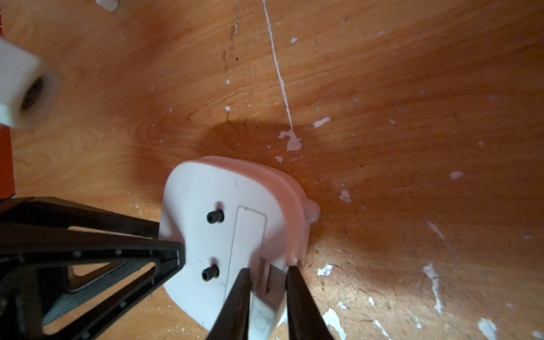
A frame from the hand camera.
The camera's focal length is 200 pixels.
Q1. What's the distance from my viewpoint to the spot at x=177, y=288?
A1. 126 mm

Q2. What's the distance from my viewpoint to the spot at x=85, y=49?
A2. 243 mm

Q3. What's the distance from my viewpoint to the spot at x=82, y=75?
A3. 248 mm

